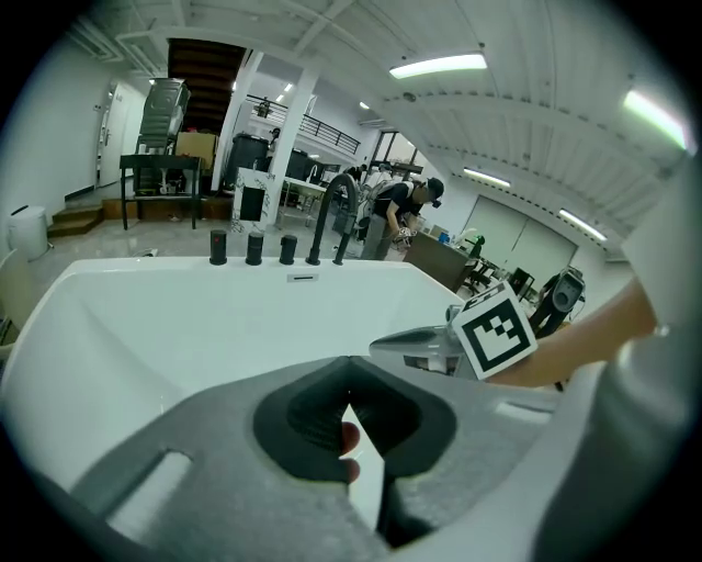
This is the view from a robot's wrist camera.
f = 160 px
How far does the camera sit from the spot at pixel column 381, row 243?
The spot at pixel column 381, row 243 appears at a camera distance of 185 centimetres.
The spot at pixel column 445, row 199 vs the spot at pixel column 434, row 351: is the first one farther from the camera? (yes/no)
yes
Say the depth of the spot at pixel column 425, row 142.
The z-distance from the camera to the spot at pixel column 425, row 142 is 322 centimetres.
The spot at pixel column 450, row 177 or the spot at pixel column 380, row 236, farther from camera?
Between the spot at pixel column 450, row 177 and the spot at pixel column 380, row 236, the one lying at greater depth is the spot at pixel column 450, row 177.
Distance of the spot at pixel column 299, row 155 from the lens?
The z-distance from the camera to the spot at pixel column 299, row 155 is 240 centimetres.
